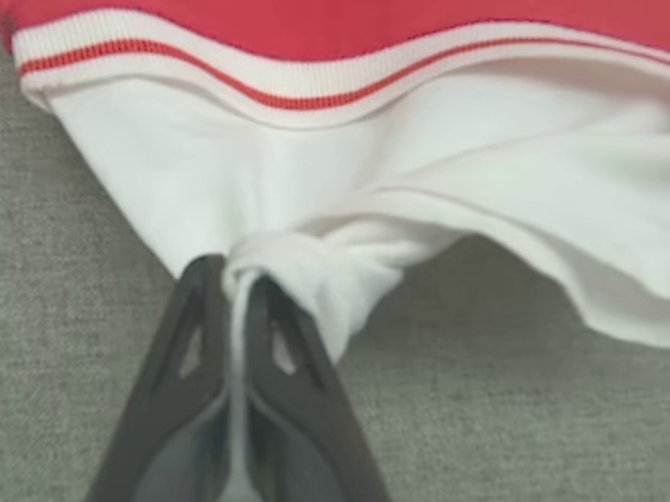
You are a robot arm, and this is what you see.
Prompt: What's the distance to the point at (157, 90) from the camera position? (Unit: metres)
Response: 0.147 metres.

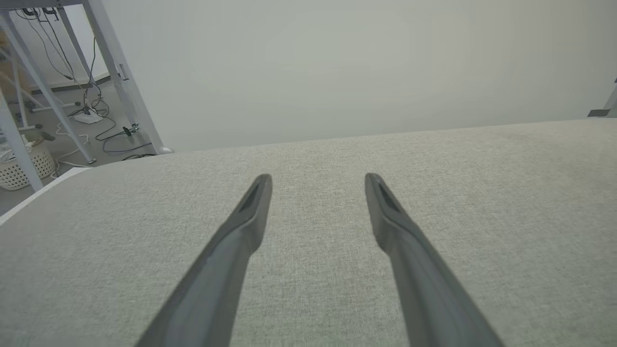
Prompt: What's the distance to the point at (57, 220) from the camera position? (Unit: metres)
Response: 0.247 metres.

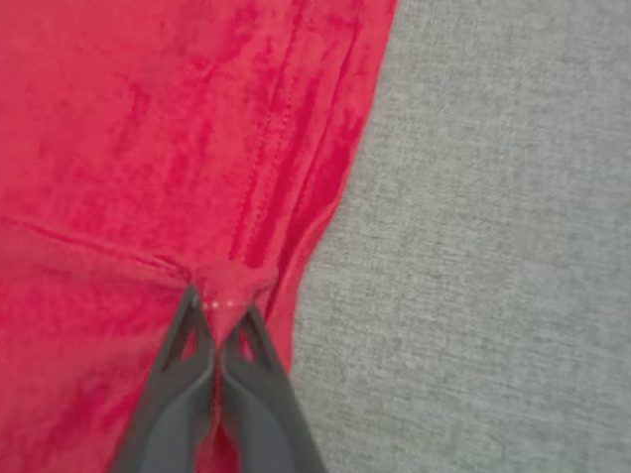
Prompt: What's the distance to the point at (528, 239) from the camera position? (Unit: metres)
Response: 0.138 metres.

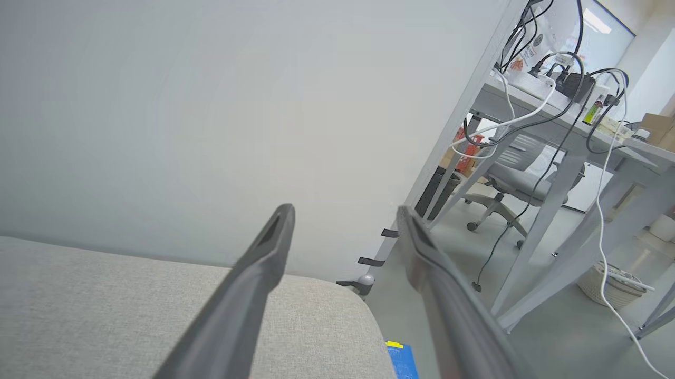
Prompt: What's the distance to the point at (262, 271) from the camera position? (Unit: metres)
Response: 0.078 metres.

